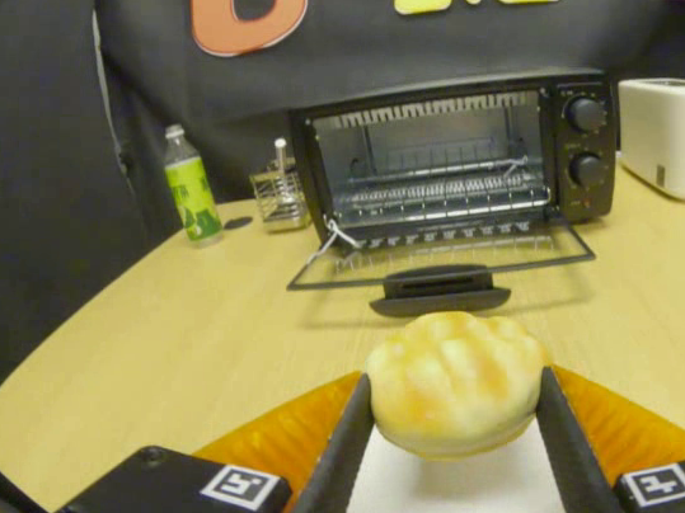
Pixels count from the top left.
- Point to a toaster oven, then give the depth in millimeters. Answer in JSON.
- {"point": [459, 151], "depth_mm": 604}
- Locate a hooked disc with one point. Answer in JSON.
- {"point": null}
- What's nearer the camera in this picture, the spot at pixel (x=552, y=109) or the bun? Answer in JSON.
- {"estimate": "bun"}
